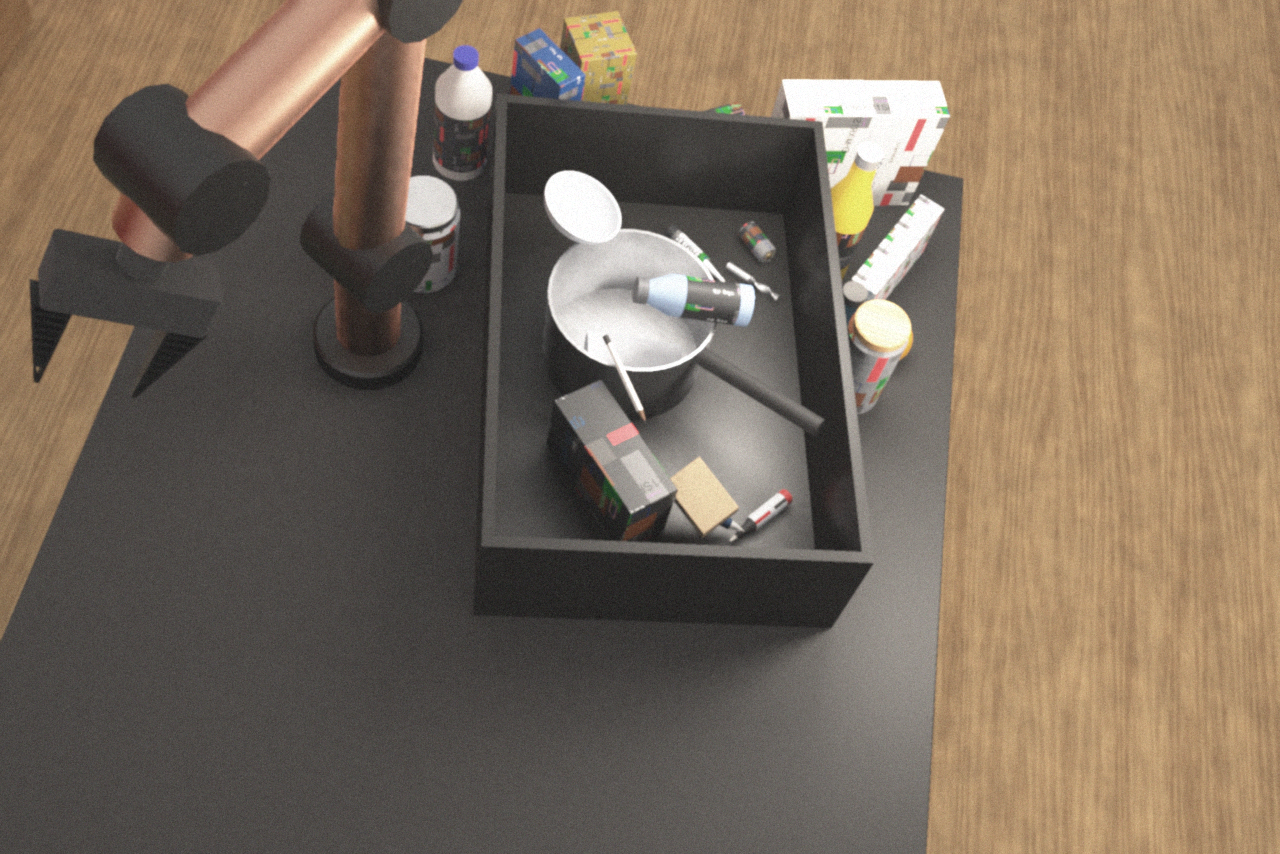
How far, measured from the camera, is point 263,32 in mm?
1217

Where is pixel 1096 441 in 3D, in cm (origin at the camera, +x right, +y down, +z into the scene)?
(89.5, 2.8, 288.1)

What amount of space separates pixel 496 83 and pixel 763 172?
0.398m

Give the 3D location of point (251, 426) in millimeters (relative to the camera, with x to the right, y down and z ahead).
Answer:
(-442, -1, 1670)

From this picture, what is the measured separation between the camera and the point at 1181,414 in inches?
115.97

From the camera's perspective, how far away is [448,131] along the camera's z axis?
5.979 ft

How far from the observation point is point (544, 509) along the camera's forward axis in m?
1.667

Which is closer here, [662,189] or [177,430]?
[177,430]

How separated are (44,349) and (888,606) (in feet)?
3.055

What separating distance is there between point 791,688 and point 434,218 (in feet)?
2.194

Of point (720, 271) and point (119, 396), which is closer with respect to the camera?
point (119, 396)

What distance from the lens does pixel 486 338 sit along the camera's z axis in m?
1.653

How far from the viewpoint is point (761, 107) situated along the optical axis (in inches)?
126.34

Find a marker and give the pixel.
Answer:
(764,513)

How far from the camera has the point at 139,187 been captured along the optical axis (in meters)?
1.174

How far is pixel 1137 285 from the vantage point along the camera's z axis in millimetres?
3104

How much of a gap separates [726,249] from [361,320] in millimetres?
509

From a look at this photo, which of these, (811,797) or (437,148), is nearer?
(811,797)

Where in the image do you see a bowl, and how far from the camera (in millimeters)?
[581, 208], 1743 millimeters
